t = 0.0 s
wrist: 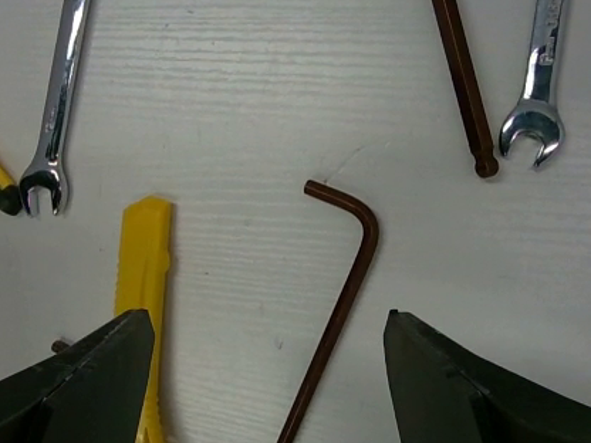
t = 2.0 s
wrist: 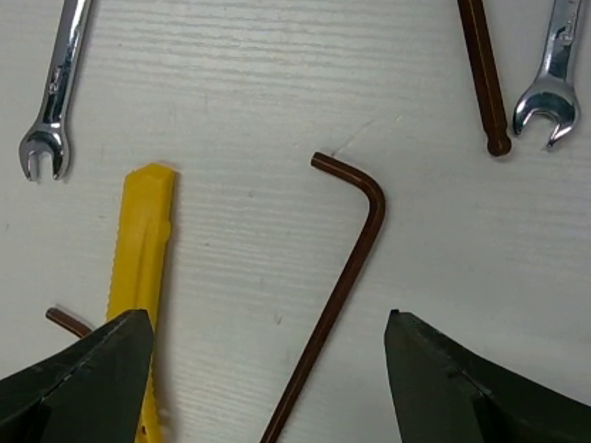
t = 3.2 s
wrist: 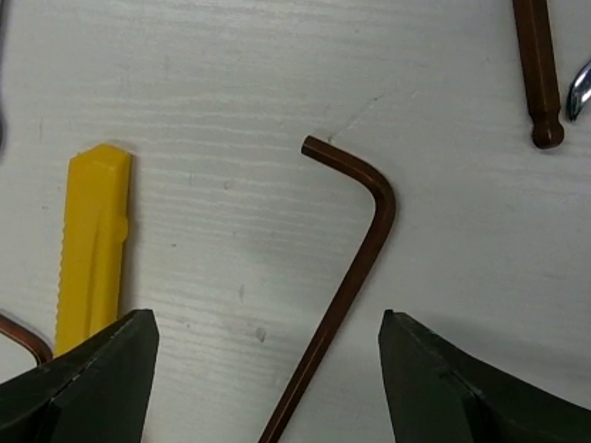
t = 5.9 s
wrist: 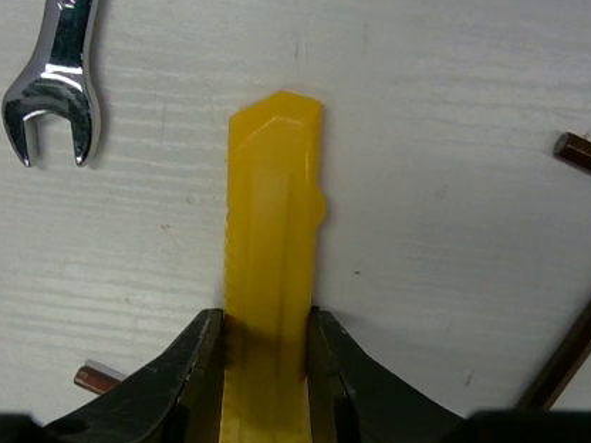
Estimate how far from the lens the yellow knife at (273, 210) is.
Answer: Roughly 13.4 cm from the viewpoint.
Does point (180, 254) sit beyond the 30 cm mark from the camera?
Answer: no
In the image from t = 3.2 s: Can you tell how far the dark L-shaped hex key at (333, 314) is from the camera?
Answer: Maybe 17.3 cm.
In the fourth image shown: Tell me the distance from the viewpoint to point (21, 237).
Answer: 14.8 cm.
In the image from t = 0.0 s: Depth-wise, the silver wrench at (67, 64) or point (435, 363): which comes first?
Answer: Point (435, 363), I think.
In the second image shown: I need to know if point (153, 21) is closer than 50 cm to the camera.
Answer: yes
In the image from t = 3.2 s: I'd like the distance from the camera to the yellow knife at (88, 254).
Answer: Looks like 18.3 cm.
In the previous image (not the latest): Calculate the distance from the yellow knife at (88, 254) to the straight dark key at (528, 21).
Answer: I'd say 14.7 cm.
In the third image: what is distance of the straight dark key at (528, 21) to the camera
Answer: It's 14.6 cm away.
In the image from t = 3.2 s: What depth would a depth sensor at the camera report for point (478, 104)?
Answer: It's 15.7 cm away.
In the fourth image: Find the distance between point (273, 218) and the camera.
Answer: Looks like 13.4 cm.
